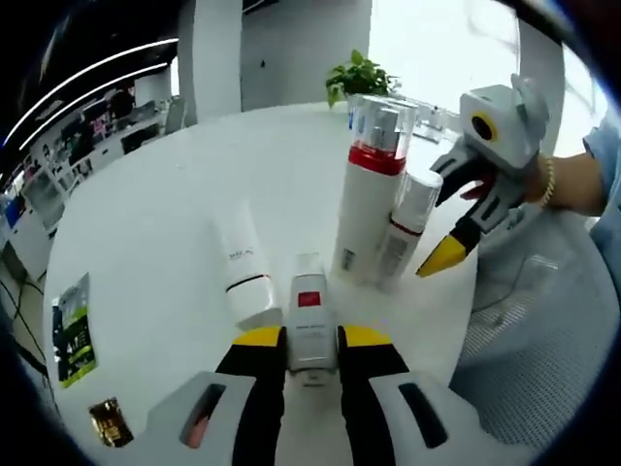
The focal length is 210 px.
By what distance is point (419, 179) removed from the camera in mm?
118

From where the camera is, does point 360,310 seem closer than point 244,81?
Yes

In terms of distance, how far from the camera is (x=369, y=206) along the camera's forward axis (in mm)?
142

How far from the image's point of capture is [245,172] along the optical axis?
374 mm

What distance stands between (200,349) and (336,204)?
256mm

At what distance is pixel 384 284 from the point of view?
0.195 m

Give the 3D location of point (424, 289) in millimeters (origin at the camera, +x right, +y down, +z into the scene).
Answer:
(119, 61, 195)

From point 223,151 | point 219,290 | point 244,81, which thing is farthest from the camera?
point 244,81

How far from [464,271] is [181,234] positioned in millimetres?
378

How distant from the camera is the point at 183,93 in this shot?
6.345ft

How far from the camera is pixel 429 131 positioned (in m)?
0.926

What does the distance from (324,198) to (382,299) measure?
17.9cm

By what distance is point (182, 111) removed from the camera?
1.305 meters

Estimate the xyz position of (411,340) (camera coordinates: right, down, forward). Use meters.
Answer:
(0.088, 0.097, 0.154)

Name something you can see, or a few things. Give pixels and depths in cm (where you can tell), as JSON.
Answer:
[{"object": "green leaflet", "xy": [73, 330]}, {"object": "round white table", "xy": [146, 194], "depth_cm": 31.5}, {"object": "red square label", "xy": [309, 299], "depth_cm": 12.0}, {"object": "potted plant", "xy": [359, 73], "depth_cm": 76.2}, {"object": "gold packet", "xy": [107, 419]}, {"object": "white tube", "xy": [245, 277], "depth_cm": 16.4}]

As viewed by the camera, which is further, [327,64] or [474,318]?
[327,64]

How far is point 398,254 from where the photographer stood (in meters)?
0.158

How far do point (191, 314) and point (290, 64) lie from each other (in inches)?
132.73
